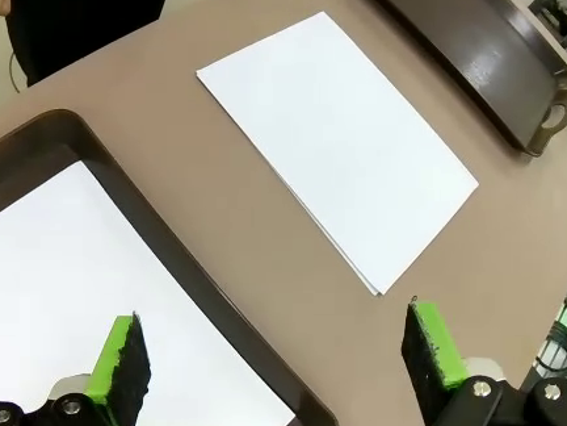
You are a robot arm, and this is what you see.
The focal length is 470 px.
longest dimension the paper at [372, 172]
Give it in centimetres.
=> Around 29.7cm.
Where along the depth axis is the paper at [372, 172], counting from the camera, in centimetres?
=> Around 50.6cm.
Say how far the tray at [462, 19] is from the paper at [372, 172]. Give it in centimetres.
=> Around 36.1cm.
